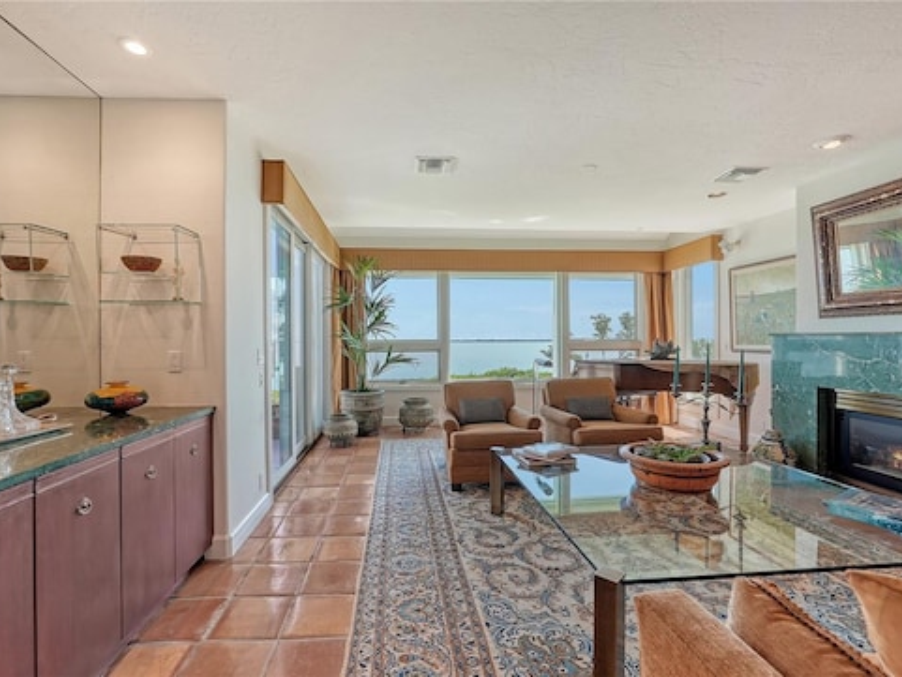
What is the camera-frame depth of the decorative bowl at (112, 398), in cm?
221.5
